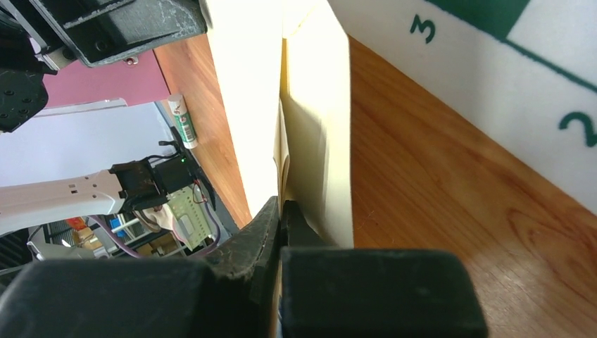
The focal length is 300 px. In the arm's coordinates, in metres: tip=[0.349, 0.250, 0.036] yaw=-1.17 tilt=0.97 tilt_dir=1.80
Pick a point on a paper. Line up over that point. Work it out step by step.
Paper: pixel (281, 205)
Going straight down, the gripper lands at: (319, 184)
Error right in the image ≈ 0.012 m, after correcting for the viewing angle (in raw pixels, the point is left of the landing spot)
Error up in the image ≈ 0.016 m, after correcting for the viewing angle (in raw pixels, the point is below the landing spot)
Image right, in the arm's axes = (cos(yaw), sin(yaw)) = (cos(-1.17), sin(-1.17)) = (0.390, -0.921)
Image up, in the arm's axes = (-sin(yaw), cos(yaw)) = (0.921, 0.390)
Move = error right · image right + error up · image up = 0.012 · (0.390, -0.921) + 0.016 · (0.921, 0.390) = (0.019, -0.005) m
New position = tip + move = (0.349, 0.250) + (0.019, -0.005) = (0.368, 0.245) m
Distance to move = √(0.019² + (-0.005)²) = 0.01965 m
Lined up to begin with (within 0.02 m)? 0.01965 < 0.02, so yes
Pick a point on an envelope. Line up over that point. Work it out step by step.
Envelope: pixel (317, 105)
Going straight down, the gripper lands at: (319, 184)
Error right in the image ≈ 0.009 m
Error up in the image ≈ 0.055 m
Image right, in the arm's axes = (cos(yaw), sin(yaw)) = (cos(-1.17), sin(-1.17)) = (0.390, -0.921)
Image up, in the arm's axes = (-sin(yaw), cos(yaw)) = (0.921, 0.390)
Move = error right · image right + error up · image up = 0.009 · (0.390, -0.921) + 0.055 · (0.921, 0.390) = (0.054, 0.013) m
New position = tip + move = (0.349, 0.250) + (0.054, 0.013) = (0.403, 0.263) m
Distance to move = √(0.054² + 0.013²) = 0.056 m
Lined up to begin with (within 0.02 m)? 0.056 ≥ 0.02, so no
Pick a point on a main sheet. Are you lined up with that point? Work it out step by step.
Main sheet: pixel (246, 105)
Going straight down, the gripper lands at: (319, 184)
Error right in the image ≈ -0.068 m
Error up in the image ≈ 0.017 m
Image right, in the arm's axes = (cos(yaw), sin(yaw)) = (cos(-1.17), sin(-1.17)) = (0.390, -0.921)
Image up, in the arm's axes = (-sin(yaw), cos(yaw)) = (0.921, 0.390)
Move = error right · image right + error up · image up = -0.068 · (0.390, -0.921) + 0.017 · (0.921, 0.390) = (-0.011, 0.069) m
New position = tip + move = (0.349, 0.250) + (-0.011, 0.069) = (0.338, 0.319) m
Distance to move = √((-0.011)² + 0.069²) = 0.070 m
Lined up (within 0.02 m)? 0.070 ≥ 0.02, so no
